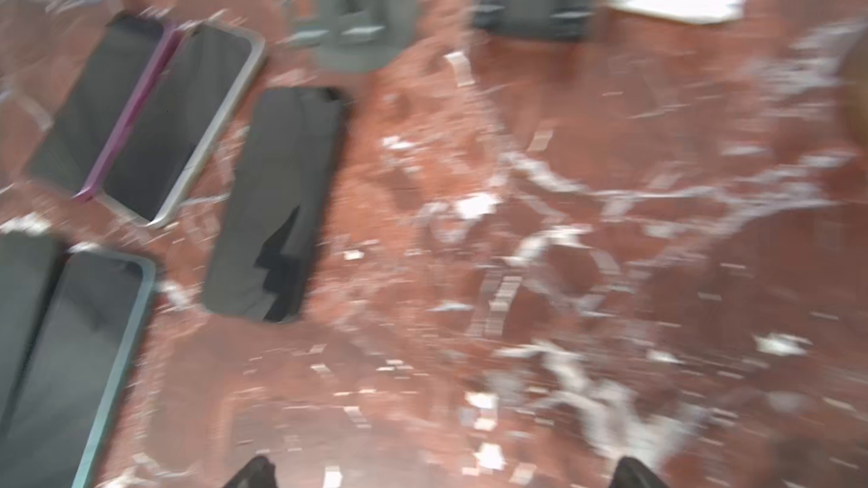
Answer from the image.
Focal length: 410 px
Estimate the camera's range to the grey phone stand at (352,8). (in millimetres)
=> approximately 242 mm
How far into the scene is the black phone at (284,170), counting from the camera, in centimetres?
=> approximately 26.2 cm
